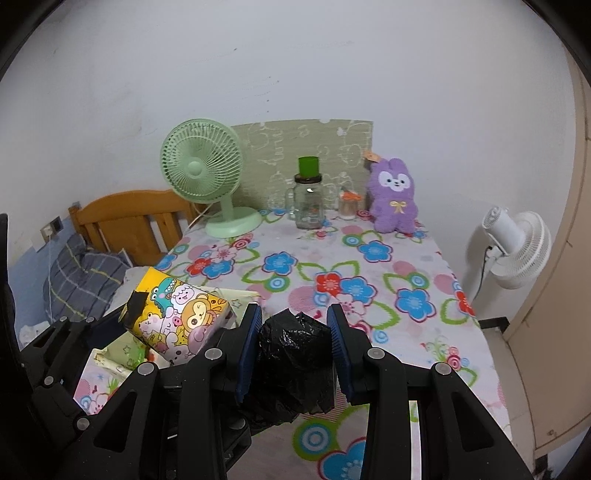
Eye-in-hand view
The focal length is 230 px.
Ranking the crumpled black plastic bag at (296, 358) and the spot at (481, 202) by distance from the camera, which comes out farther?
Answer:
The spot at (481, 202).
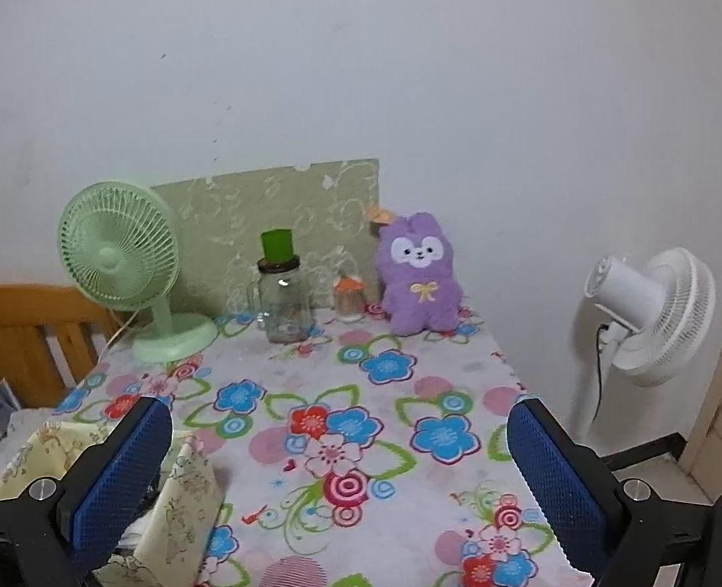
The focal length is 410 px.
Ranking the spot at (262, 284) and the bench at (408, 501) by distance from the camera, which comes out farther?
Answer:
The spot at (262, 284).
